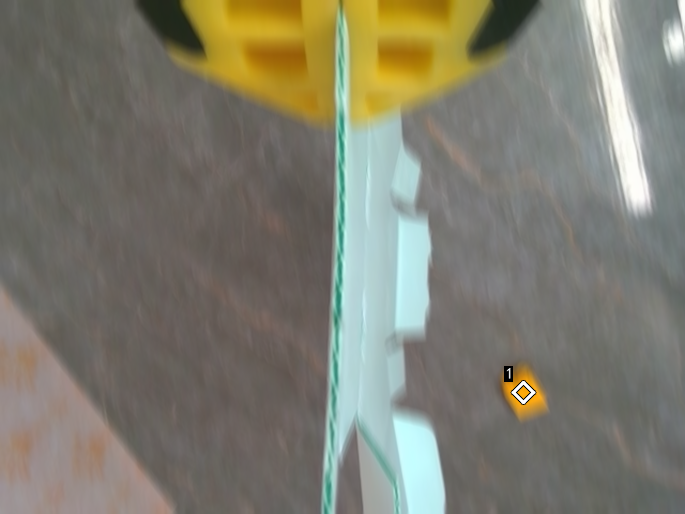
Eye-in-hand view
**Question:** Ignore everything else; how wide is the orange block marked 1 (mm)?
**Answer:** 34 millimeters

